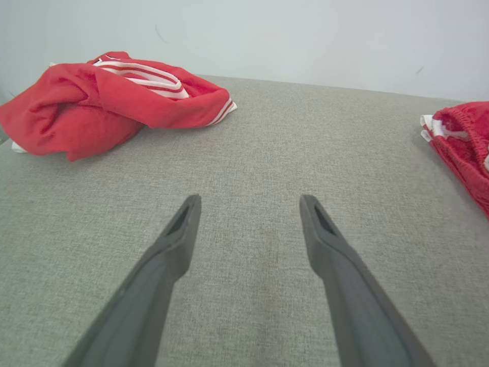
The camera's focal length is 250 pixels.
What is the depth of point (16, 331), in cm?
13.4
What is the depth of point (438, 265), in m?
0.16
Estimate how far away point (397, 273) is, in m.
0.16
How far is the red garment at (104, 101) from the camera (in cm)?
21.4
